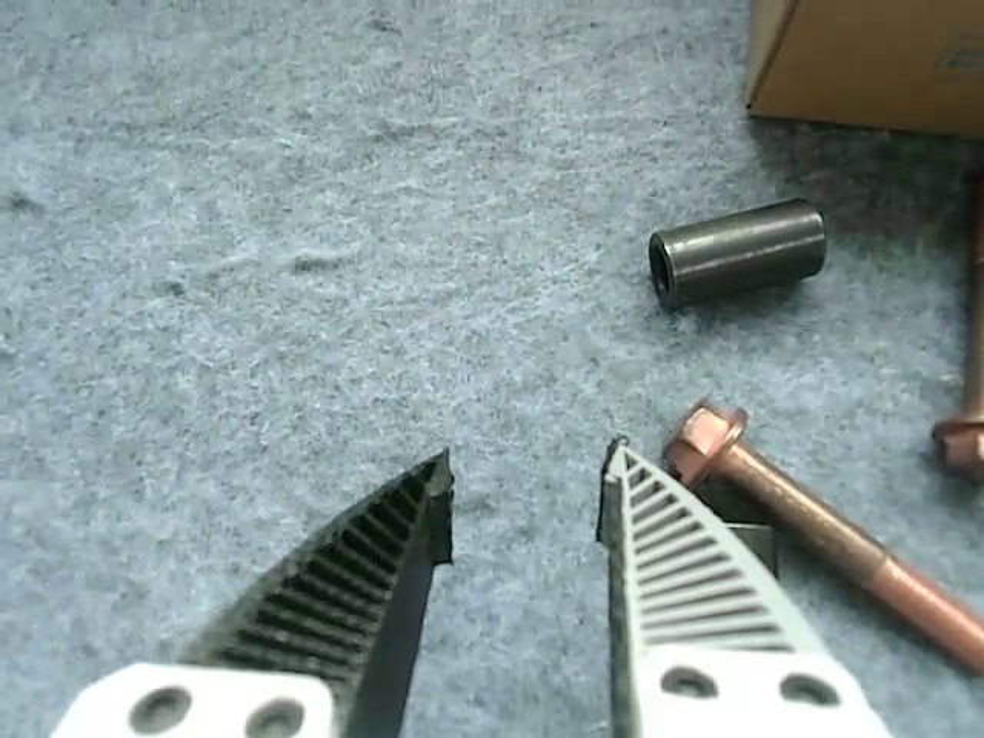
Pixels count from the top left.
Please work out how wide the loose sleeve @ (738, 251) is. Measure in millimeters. 17 mm.
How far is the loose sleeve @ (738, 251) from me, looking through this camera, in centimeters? 14.9 cm.
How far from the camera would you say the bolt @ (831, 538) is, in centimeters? 13.6 cm.
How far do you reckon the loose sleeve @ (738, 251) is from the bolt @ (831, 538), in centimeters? 6.1 cm.
